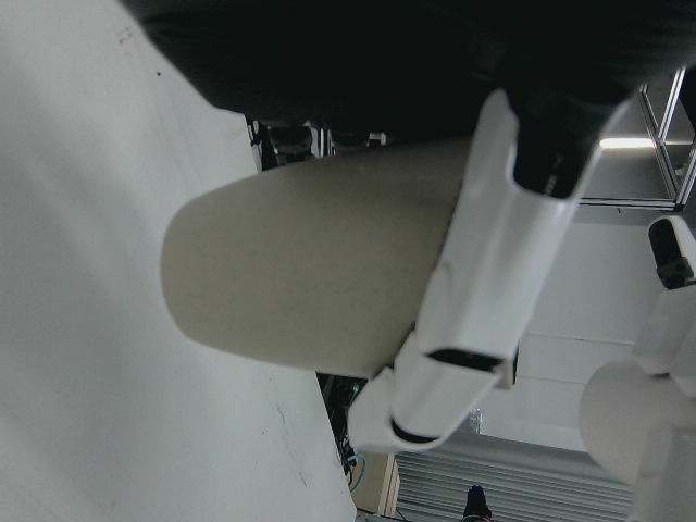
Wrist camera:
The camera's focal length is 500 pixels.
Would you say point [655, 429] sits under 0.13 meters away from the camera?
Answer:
no
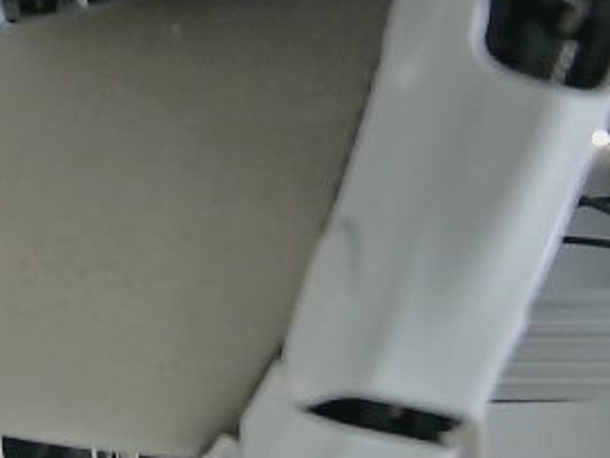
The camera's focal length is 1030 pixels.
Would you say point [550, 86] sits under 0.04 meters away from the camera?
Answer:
no
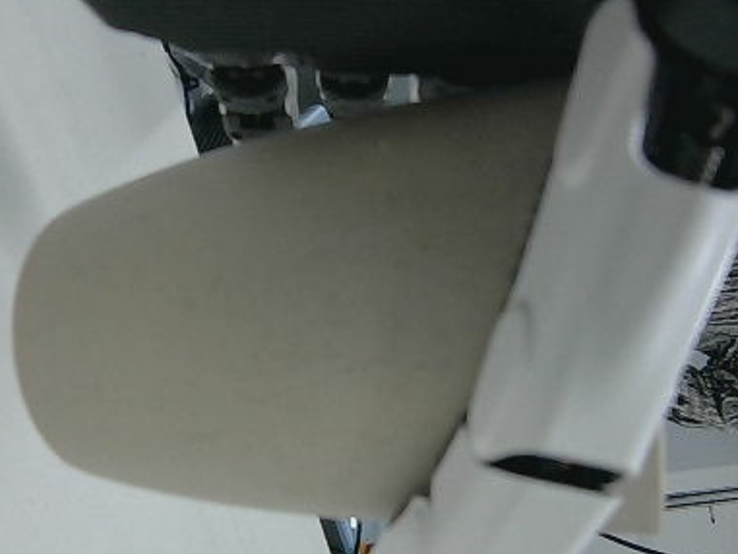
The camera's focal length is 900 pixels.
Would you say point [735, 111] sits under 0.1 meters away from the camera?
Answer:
yes
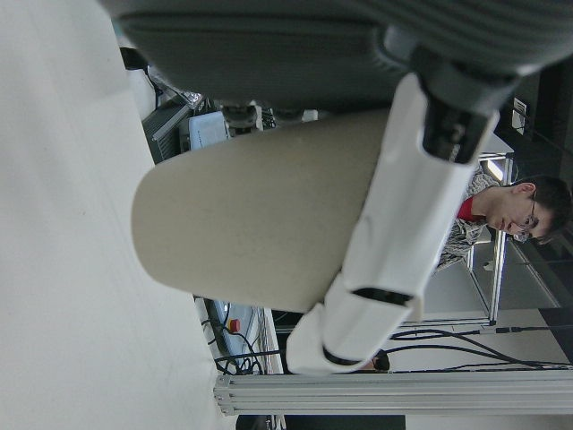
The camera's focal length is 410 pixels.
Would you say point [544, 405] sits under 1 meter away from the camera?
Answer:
yes
